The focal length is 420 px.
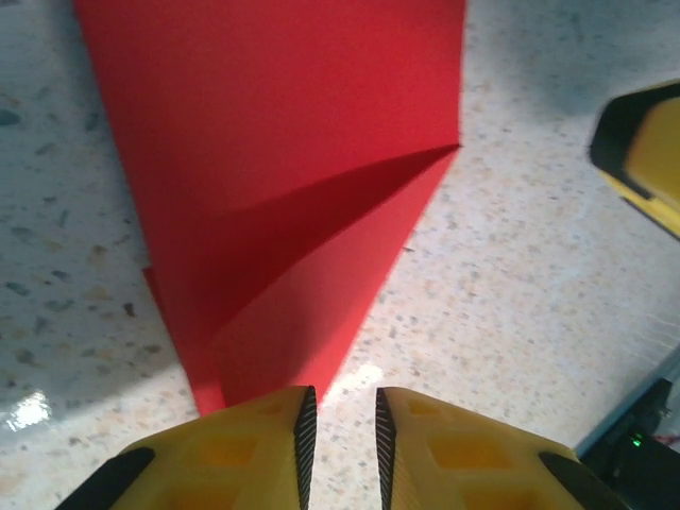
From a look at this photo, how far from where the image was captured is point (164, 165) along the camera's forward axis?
3.24 inches

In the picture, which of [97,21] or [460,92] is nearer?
[97,21]

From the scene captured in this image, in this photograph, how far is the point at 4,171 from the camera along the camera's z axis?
0.070 metres

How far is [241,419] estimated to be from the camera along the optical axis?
0.237 ft

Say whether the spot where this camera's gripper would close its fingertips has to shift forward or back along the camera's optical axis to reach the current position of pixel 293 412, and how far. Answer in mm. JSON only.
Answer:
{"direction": "back", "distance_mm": 19}

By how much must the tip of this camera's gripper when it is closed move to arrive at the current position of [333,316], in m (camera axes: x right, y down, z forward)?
(-0.003, -0.016, 0.029)

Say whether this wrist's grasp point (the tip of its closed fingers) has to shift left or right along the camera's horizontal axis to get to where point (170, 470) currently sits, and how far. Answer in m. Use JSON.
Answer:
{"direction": "left", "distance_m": 0.025}

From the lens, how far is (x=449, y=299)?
158 mm

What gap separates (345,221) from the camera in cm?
11.4

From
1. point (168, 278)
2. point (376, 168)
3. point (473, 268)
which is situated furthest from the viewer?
point (473, 268)

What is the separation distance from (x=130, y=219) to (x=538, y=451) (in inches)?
3.33

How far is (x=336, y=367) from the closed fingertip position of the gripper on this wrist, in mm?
39

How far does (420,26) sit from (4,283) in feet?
0.364

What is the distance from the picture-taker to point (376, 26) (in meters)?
0.101

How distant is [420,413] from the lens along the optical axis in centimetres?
7.5

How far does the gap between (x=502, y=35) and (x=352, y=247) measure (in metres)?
0.083

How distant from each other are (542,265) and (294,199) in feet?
0.458

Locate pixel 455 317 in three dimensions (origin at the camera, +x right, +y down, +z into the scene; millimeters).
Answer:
(46, 25, 164)

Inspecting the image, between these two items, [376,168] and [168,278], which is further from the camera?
[376,168]

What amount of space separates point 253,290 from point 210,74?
5.0 centimetres

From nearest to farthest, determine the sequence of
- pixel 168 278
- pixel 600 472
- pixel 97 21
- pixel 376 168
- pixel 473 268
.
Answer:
pixel 97 21 → pixel 168 278 → pixel 376 168 → pixel 473 268 → pixel 600 472

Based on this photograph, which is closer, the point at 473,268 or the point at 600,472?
the point at 473,268

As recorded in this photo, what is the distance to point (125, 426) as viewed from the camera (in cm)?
9.8

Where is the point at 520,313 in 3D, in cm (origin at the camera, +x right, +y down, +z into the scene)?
(8.5, 2.8, 19.5)

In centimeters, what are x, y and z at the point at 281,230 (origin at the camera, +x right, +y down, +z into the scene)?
(-1.5, -0.6, 10.3)

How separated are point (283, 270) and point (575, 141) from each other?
0.143 m

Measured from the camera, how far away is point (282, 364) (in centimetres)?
11.6
